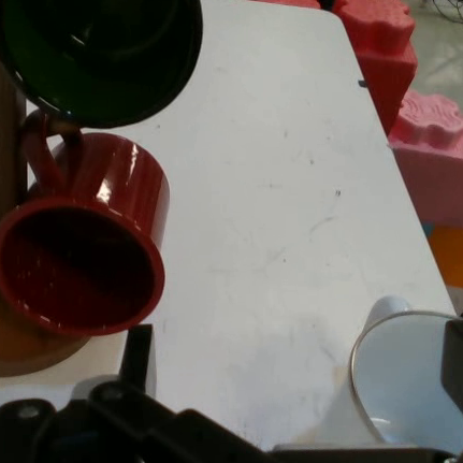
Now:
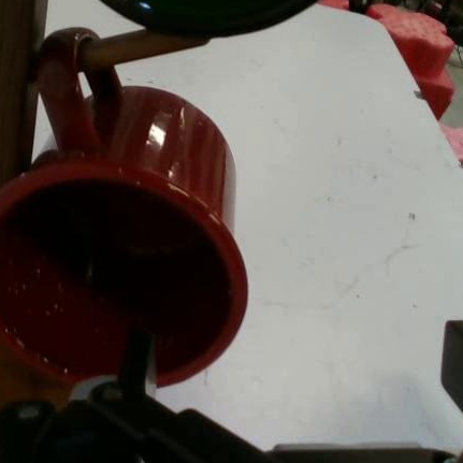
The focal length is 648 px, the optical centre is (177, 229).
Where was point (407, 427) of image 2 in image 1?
[309, 351]
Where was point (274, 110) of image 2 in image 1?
[232, 111]
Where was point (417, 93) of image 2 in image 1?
[361, 82]
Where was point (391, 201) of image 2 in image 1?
[322, 182]
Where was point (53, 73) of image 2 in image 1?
[31, 142]
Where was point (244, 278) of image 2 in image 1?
[159, 260]
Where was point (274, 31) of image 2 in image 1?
[238, 37]
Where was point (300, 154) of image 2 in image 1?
[250, 149]
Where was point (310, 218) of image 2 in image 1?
[254, 202]
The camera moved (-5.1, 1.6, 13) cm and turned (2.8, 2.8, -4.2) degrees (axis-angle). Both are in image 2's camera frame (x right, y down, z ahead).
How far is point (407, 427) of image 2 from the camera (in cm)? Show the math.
Match in image 1: (309, 351)
Lens distortion: small
With the camera's turn undone = (309, 351) rotated by (-2.8, -2.8, 4.2) degrees = (267, 391)
Parallax in x = 267 - 407 = -140 px
Pixels from centre = 267 - 177 = 90 px
Depth = (focal length × move right - pixels from centre × move ahead) / parallax = (648 × (-5.1) - 90 × 13) / (-140) = (-3304.8 - 1170) / (-140) = -4474.8 / (-140) = 32.0 cm
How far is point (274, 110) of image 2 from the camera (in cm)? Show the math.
Match in image 1: (232, 111)
Lens distortion: small
With the camera's turn undone = (232, 111) rotated by (-2.8, -2.8, 4.2) degrees = (207, 147)
Parallax in x = 207 - 274 = -67 px
Pixels from centre = 207 - 177 = 30 px
Depth = (focal length × move right - pixels from centre × move ahead) / parallax = (648 × (-5.1) - 30 × 13) / (-67) = (-3304.8 - 390) / (-67) = -3694.8 / (-67) = 55.1 cm
